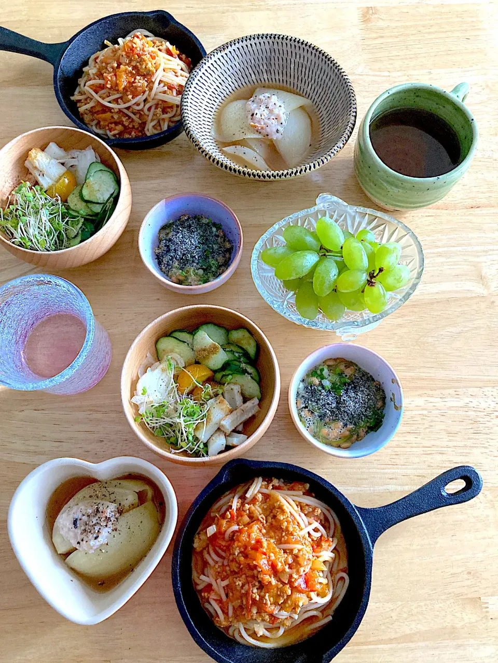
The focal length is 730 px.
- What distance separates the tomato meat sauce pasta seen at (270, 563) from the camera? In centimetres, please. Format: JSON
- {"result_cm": 57.3}
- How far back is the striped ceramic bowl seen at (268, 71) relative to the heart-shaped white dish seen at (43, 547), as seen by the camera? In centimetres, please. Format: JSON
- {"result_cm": 15.2}
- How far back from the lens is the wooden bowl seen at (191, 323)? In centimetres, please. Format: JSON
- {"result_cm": 64.8}
